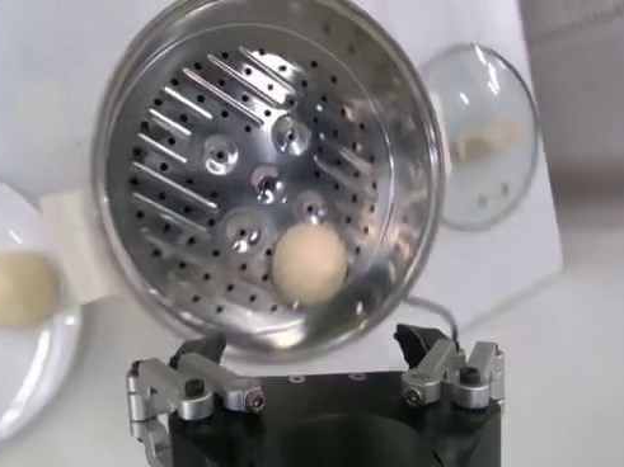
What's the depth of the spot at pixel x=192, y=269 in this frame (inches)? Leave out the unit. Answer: 14.2
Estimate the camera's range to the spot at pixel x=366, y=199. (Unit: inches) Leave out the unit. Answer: 16.4
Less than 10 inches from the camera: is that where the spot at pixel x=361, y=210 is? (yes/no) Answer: No.
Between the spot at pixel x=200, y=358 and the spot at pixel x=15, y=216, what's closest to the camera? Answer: spot at pixel x=200, y=358
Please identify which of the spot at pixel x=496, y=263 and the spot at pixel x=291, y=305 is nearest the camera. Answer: spot at pixel x=291, y=305
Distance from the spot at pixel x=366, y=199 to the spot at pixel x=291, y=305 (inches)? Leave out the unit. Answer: 5.0
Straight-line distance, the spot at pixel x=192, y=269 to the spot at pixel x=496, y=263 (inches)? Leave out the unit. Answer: 21.2
